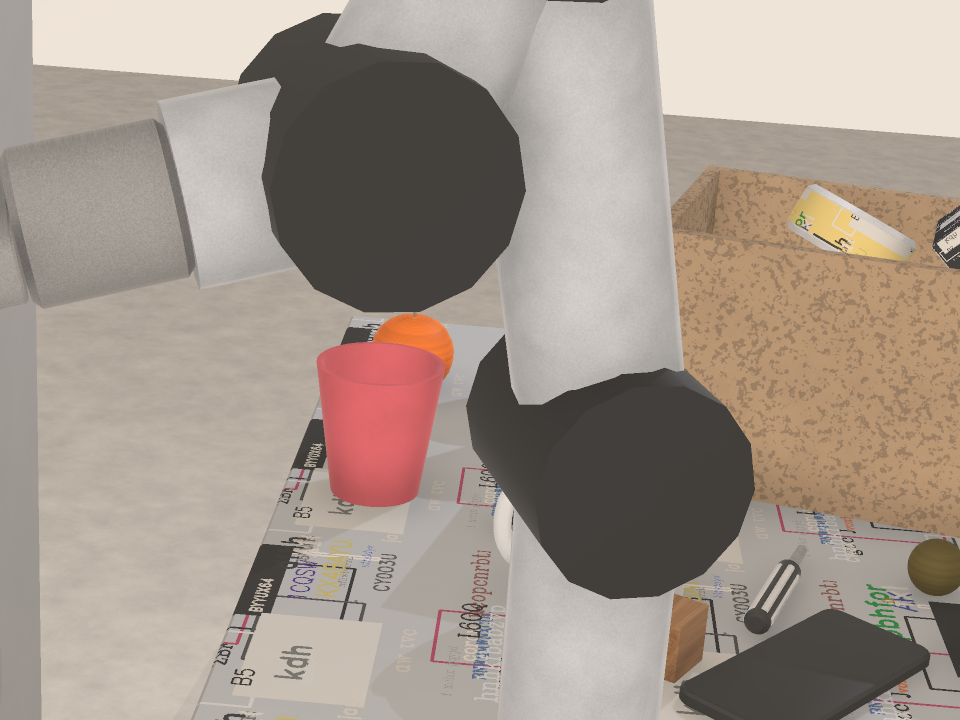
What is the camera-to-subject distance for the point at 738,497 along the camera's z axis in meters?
0.698

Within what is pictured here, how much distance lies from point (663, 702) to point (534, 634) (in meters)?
0.216

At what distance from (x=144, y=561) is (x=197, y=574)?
84mm

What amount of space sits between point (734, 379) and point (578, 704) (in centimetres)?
45.9

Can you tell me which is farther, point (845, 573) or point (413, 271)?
point (845, 573)

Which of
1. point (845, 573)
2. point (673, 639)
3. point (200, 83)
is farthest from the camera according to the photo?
point (200, 83)

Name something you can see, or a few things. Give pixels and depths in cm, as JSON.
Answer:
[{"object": "can", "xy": [846, 227], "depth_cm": 119.3}, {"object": "phone", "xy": [807, 672], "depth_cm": 94.6}]

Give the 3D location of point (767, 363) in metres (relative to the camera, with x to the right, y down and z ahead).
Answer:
(0.182, 0.002, 1.145)

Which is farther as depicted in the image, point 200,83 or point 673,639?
point 200,83

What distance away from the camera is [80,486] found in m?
2.746

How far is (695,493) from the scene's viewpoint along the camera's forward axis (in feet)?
2.270

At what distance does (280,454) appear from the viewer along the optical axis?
2917 mm

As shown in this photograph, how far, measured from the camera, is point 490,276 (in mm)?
3932

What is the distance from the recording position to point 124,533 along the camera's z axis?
260.3cm

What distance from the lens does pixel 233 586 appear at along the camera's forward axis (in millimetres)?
2470

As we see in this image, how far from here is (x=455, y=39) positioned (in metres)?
0.618

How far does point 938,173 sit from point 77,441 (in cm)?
308.9

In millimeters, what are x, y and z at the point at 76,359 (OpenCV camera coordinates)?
(-727, -1, 3267)
